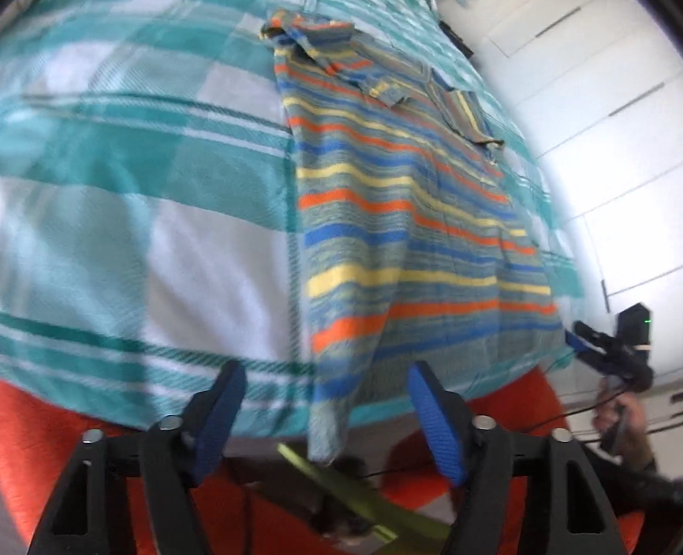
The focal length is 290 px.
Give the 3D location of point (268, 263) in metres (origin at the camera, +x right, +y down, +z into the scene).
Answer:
(-0.040, -0.008, 0.156)

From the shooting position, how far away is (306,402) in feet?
0.483

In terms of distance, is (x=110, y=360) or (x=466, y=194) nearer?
(x=110, y=360)

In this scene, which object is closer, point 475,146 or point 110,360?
point 110,360

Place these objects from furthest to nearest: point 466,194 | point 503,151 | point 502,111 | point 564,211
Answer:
point 564,211 > point 502,111 > point 503,151 > point 466,194

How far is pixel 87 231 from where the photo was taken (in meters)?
0.103

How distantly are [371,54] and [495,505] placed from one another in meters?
0.486

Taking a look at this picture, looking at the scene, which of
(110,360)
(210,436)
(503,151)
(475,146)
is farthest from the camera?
(503,151)

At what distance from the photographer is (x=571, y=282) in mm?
456

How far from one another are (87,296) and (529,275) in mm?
442

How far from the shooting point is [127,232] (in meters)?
0.117

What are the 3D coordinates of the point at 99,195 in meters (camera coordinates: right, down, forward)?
(-0.130, -0.047, 0.111)

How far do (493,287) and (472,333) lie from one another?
0.234ft

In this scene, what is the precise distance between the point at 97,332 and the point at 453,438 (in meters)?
0.151

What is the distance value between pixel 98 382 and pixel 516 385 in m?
0.480

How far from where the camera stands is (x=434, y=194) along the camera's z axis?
0.869 feet

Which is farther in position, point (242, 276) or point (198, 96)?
point (198, 96)

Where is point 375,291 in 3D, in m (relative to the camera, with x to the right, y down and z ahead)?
(0.020, 0.008, 0.173)

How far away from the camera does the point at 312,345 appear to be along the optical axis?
0.155m

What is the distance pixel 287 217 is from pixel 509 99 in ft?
6.069

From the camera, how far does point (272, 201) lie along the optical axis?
172mm

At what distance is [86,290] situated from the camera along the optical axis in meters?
0.097

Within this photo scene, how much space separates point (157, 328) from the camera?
0.115 m
